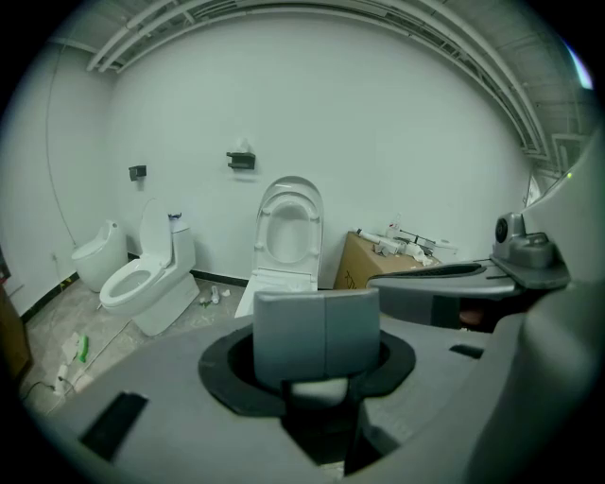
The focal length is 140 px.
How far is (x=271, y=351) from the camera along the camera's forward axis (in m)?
0.06

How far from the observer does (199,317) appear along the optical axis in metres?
0.86

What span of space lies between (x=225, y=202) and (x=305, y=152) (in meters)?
0.68

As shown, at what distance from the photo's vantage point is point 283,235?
802 millimetres

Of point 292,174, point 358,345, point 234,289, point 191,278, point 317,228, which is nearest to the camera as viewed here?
point 358,345

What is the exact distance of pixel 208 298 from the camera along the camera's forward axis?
104.7 cm

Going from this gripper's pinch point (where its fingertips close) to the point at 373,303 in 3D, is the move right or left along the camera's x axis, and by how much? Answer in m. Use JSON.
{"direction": "right", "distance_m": 0.030}

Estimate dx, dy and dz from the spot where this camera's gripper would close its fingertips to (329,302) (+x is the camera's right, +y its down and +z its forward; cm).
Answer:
(0.5, -2.2, -4.2)

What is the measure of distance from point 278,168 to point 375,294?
993 mm

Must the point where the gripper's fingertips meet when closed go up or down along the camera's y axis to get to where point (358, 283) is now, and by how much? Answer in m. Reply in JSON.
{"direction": "down", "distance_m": 0.179}

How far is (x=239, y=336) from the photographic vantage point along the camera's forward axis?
0.216 ft

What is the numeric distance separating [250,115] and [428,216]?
61.25 inches

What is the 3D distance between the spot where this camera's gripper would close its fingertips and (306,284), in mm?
685

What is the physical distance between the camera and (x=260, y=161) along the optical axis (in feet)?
2.87

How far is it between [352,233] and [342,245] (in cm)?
12.4

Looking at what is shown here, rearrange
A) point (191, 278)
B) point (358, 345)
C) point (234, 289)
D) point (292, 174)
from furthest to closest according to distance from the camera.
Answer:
point (234, 289) → point (191, 278) → point (292, 174) → point (358, 345)

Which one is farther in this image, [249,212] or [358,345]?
[249,212]

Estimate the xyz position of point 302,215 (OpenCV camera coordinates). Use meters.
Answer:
(-0.006, -0.143, 0.784)

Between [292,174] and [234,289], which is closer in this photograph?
[292,174]

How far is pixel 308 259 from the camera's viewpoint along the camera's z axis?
779 mm

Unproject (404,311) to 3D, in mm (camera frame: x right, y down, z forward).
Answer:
(66, 47, 77)

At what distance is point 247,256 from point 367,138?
4.152ft

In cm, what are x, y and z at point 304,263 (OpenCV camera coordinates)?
(0.5, 12.6, 78.5)

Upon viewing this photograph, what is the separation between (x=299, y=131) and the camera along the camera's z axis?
2.623ft

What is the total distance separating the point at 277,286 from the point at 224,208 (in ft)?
2.38

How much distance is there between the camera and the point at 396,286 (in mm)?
84

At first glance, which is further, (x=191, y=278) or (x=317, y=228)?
(x=191, y=278)
